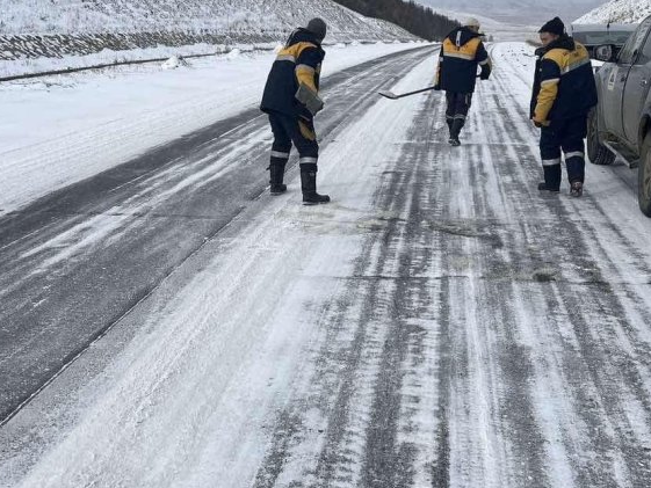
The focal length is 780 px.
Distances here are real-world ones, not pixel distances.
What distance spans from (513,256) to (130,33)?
27127 mm

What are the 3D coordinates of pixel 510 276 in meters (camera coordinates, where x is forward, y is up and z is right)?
(4.98, -0.21, 1.18)

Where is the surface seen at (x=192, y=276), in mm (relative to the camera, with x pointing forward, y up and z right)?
(5050, -209, -858)

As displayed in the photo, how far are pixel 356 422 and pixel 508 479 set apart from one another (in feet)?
2.24

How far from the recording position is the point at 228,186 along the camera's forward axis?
25.3ft

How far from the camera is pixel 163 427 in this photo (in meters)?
3.21

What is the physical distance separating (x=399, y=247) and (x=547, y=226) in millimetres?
1354

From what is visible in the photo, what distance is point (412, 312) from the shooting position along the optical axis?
14.4 feet

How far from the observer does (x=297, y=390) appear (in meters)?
3.51

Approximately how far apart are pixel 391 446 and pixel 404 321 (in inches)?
50.5

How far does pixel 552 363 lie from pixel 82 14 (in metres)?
28.5

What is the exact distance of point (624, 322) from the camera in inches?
165

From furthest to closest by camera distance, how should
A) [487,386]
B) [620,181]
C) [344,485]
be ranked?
[620,181], [487,386], [344,485]

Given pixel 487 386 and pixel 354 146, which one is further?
pixel 354 146

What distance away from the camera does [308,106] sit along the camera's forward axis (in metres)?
7.10

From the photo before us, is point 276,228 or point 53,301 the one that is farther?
point 276,228

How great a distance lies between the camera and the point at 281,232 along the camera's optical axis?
239 inches

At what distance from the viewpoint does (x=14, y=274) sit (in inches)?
204

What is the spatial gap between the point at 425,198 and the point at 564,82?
1.80 meters

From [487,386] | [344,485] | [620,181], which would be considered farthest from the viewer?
[620,181]

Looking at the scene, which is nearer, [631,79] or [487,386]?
[487,386]

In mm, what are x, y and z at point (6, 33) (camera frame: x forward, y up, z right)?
(22154, 5963, -9000)

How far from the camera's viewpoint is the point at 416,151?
378 inches
